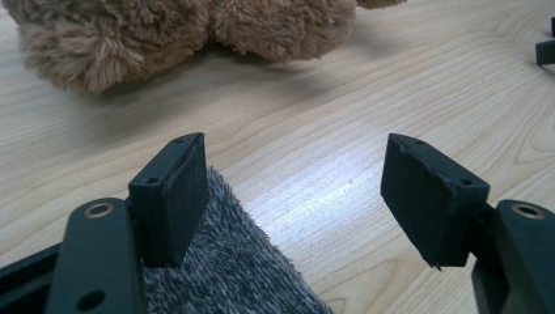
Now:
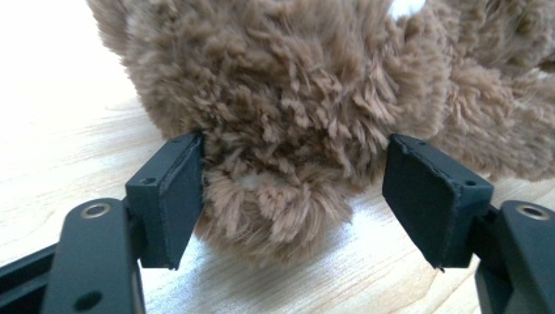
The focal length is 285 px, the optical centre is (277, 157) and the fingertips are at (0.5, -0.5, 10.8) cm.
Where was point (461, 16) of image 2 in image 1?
out of view
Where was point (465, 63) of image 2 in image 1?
out of view
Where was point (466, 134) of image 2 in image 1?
[245, 23]
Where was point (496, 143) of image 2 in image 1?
[265, 27]
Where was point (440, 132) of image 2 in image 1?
[231, 26]
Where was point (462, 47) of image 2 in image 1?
out of view
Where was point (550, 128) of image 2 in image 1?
[292, 11]
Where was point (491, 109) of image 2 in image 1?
[253, 2]
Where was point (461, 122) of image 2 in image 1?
[238, 14]
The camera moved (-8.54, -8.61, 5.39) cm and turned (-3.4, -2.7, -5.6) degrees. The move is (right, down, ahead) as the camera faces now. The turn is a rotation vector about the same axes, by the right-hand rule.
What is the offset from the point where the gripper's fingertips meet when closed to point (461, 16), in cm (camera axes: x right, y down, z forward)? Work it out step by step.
Match in image 1: out of view, so can't triangulate
Depth by eye ≈ 12.3 cm
Right of the camera = (x − centre x) × depth / focal length = (461 − 277) × 12.3 / 285 = 7.9 cm
Down from the camera = (y − centre y) × depth / focal length = (16 − 157) × 12.3 / 285 = -6.1 cm
From the fingertips = (right, down, depth) − fingertips = (7.9, -6.1, 12.3) − (0.5, -0.5, 10.8) = (7.4, -5.6, 1.5) cm
Would closing now pinch that exact spot? no
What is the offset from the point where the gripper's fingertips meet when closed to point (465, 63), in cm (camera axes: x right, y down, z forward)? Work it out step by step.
Match in image 1: out of view, so can't triangulate
Depth by eye ≈ 12.1 cm
Right of the camera = (x − centre x) × depth / focal length = (465 − 277) × 12.1 / 285 = 8.0 cm
Down from the camera = (y − centre y) × depth / focal length = (63 − 157) × 12.1 / 285 = -4.0 cm
From the fingertips = (right, down, depth) − fingertips = (8.0, -4.0, 12.1) − (0.5, -0.5, 10.8) = (7.5, -3.5, 1.3) cm
Would closing now pinch that exact spot? no
